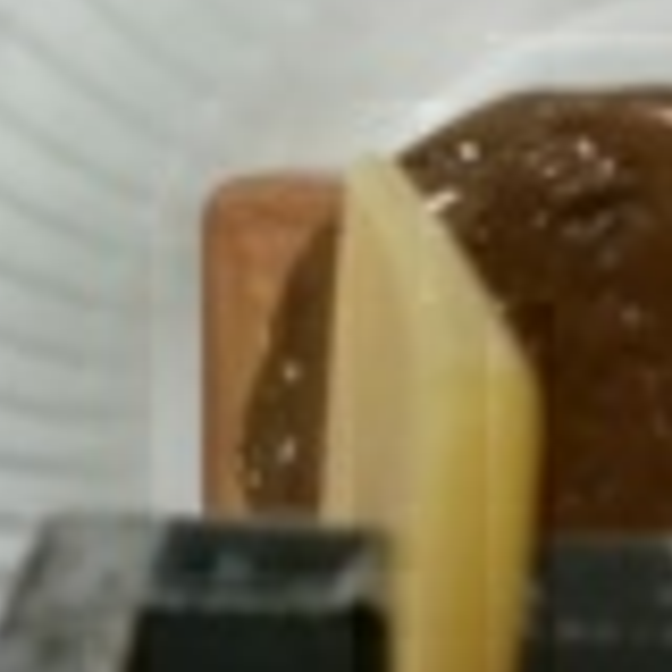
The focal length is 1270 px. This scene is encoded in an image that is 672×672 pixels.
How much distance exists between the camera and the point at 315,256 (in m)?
0.126

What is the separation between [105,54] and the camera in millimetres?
139

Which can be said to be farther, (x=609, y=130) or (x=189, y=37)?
(x=189, y=37)

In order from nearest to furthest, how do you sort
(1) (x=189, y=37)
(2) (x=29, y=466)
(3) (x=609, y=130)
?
(3) (x=609, y=130) → (1) (x=189, y=37) → (2) (x=29, y=466)

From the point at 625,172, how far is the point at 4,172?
0.074m

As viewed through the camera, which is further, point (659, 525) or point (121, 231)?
point (121, 231)

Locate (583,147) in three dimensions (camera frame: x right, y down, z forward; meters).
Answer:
(0.021, -0.016, 0.107)

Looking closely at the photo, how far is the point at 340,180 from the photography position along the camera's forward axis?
0.128 meters

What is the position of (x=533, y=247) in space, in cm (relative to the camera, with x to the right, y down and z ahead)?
(1.7, -0.8, 11.0)

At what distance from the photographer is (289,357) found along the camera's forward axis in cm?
12.9

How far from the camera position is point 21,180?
14.8 centimetres

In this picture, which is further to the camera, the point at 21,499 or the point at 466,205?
the point at 21,499

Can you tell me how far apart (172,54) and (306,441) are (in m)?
0.043

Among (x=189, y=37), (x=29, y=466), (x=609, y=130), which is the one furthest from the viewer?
(x=29, y=466)

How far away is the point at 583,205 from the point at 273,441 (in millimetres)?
42

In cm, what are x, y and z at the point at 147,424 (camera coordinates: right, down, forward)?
(-2.3, 1.1, 15.8)

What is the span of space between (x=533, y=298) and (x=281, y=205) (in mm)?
30

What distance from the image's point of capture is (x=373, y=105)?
0.137 meters

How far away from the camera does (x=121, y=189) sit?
0.477 ft

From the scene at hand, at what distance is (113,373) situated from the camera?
0.509 ft

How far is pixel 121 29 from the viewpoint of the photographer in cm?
13.8
